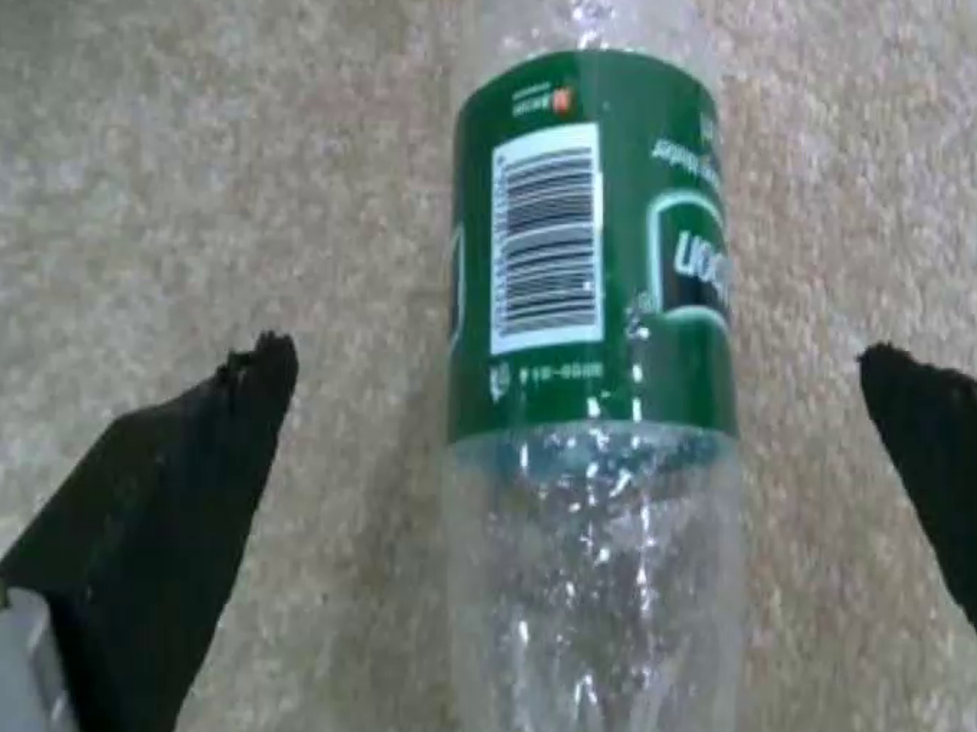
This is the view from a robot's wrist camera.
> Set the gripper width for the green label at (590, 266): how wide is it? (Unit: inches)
2.2 in
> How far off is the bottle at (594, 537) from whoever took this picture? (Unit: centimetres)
12.9 cm
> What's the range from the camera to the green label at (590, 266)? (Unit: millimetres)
129 mm
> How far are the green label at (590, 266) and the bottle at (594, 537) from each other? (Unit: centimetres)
3.7 cm
